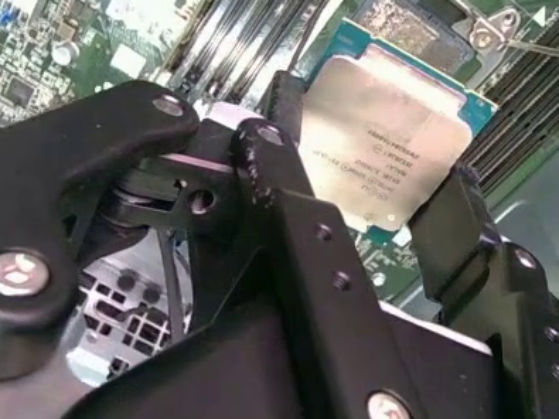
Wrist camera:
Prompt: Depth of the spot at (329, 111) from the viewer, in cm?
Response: 13.6

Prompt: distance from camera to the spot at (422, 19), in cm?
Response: 22.6

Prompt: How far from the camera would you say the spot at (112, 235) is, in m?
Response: 0.101

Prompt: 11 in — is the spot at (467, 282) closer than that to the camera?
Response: yep

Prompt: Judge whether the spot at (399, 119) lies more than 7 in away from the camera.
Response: nope

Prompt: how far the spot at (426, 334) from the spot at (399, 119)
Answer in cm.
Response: 6.3

